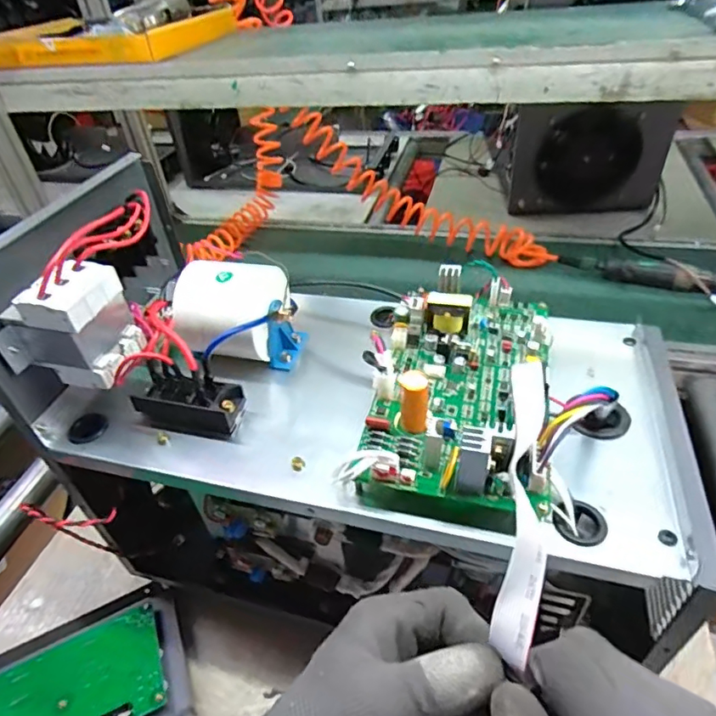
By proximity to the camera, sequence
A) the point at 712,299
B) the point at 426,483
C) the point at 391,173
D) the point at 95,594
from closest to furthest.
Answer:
the point at 426,483, the point at 95,594, the point at 712,299, the point at 391,173

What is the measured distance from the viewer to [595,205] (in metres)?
1.124

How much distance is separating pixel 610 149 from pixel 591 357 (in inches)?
32.86

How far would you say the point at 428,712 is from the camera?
0.220 meters

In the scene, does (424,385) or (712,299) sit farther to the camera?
(712,299)

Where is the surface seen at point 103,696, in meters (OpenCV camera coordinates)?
(-0.226, 0.299, 0.444)

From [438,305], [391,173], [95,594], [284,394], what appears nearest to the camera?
[438,305]

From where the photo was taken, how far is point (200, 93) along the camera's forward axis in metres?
0.704

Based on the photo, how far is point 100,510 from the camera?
0.410m

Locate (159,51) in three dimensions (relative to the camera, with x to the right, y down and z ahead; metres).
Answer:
(-0.280, -0.431, 0.703)

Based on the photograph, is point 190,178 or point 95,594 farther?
point 190,178

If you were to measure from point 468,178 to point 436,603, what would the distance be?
113.4 cm

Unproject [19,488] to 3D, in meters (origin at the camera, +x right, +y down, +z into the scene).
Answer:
(-0.461, 0.178, 0.677)

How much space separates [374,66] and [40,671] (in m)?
0.760

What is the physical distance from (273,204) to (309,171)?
308mm

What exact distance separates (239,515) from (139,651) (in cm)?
19.1

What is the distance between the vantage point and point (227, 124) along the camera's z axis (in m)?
1.463

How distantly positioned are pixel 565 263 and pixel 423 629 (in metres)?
0.838

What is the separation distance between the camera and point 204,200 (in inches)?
59.06

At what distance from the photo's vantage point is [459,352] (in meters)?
0.385

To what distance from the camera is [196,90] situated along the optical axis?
0.701m

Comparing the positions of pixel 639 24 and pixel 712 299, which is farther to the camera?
pixel 712 299

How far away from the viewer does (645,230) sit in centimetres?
104.1
